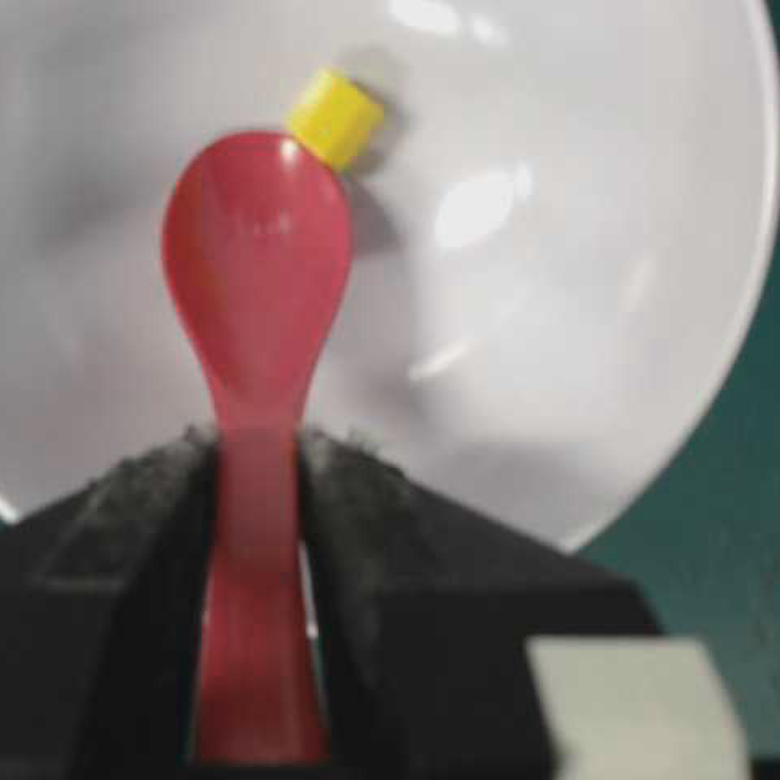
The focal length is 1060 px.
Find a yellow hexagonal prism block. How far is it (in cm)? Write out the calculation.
Position in the image: (337, 114)
Endpoints: (301, 94), (373, 145)
Apparent span = sqrt((373 - 301)^2 + (145 - 94)^2) = 88 px
Real span: about 1.8 cm
Depth = focal length * real span / apparent span = 1060 * 1.8 / 88 = 21.7 cm
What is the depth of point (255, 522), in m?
0.157
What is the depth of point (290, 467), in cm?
16.2
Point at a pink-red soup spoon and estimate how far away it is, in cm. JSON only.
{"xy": [251, 307], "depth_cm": 17.7}
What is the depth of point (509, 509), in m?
0.186
